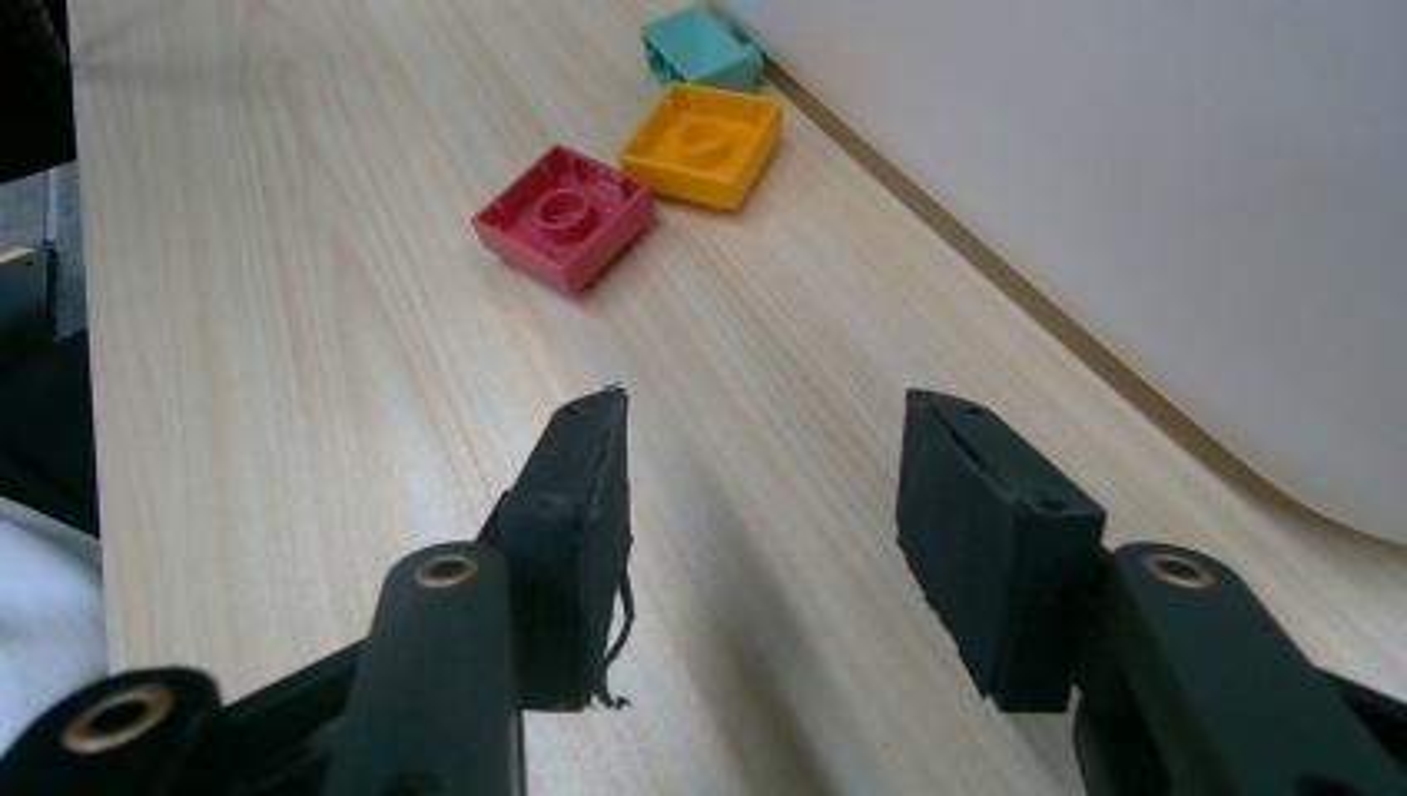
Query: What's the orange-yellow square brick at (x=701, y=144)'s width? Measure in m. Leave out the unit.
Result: 0.034
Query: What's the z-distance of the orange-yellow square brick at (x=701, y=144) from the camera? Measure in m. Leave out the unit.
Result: 0.189
